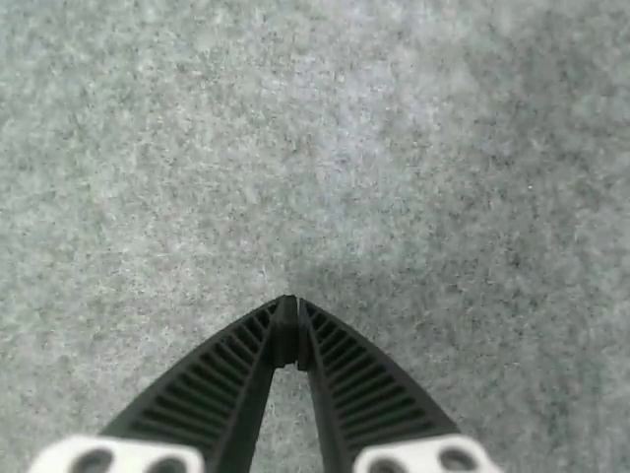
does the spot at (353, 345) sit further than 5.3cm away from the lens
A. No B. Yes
B
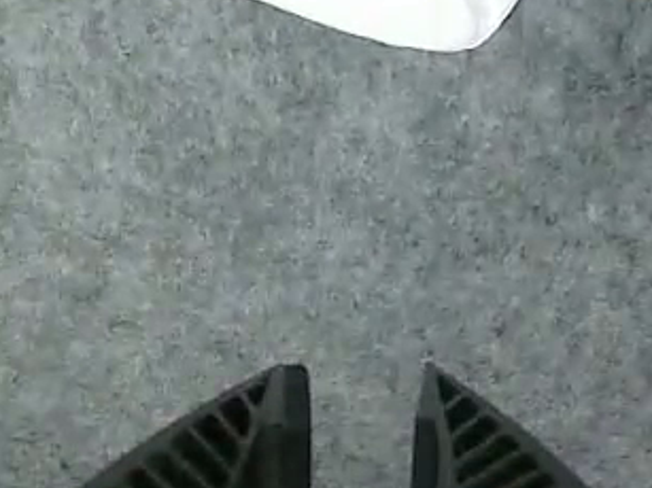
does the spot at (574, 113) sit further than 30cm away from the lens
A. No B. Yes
A
